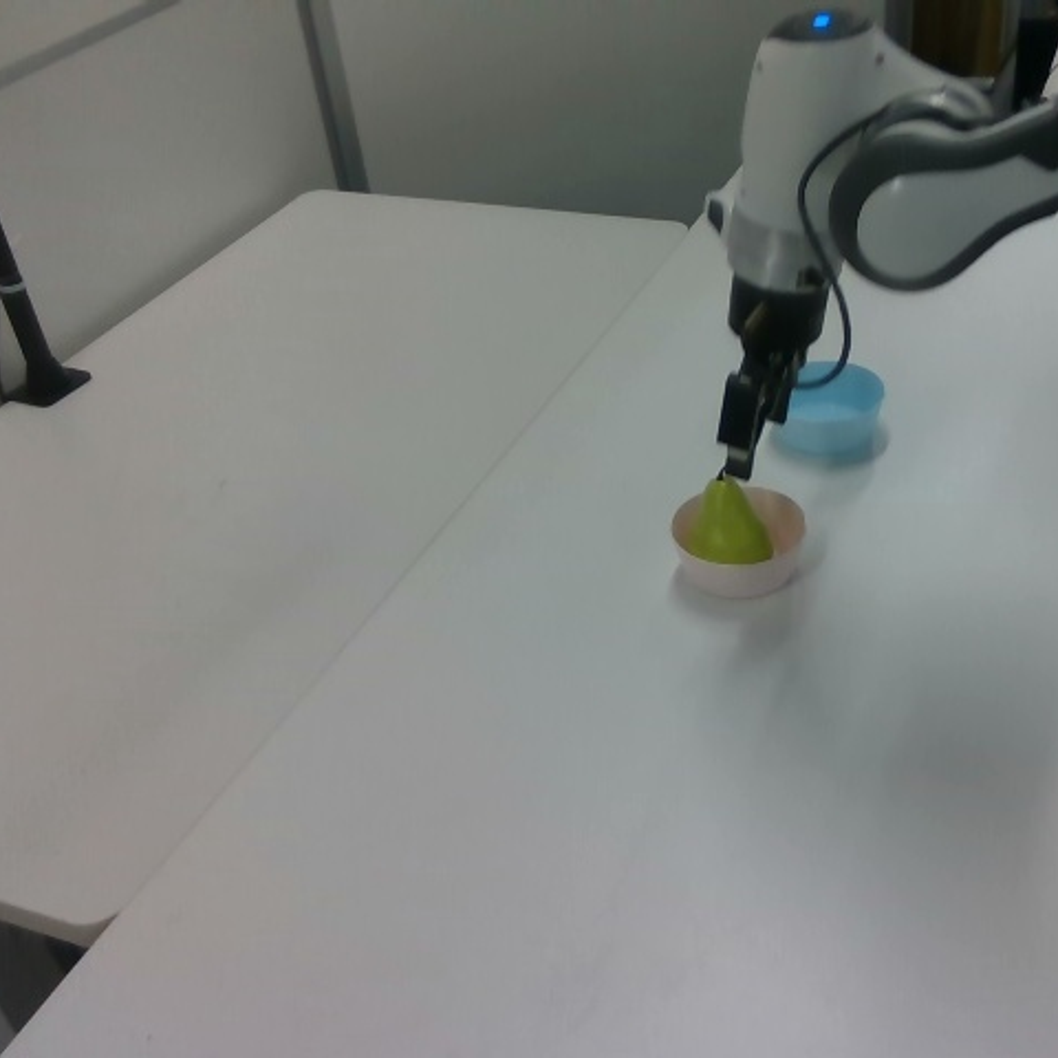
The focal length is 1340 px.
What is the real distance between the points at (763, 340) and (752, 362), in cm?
2.3
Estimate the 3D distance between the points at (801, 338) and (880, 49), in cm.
21.7
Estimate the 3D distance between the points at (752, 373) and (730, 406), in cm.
3.0
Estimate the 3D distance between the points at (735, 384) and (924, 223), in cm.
22.3
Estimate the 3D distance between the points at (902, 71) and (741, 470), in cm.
32.5
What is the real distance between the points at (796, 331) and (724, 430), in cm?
9.3
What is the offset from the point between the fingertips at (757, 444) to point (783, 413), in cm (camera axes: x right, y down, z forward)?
2.4, -2.8, 2.5
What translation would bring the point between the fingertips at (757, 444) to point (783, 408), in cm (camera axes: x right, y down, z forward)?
2.4, -3.1, 2.3
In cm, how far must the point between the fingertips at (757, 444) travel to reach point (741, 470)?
5.8
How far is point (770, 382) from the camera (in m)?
1.04
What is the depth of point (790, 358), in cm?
106.8
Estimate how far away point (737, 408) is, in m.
1.02
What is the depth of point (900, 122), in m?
0.86
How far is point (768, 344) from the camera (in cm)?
101.6
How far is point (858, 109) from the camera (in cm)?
90.5
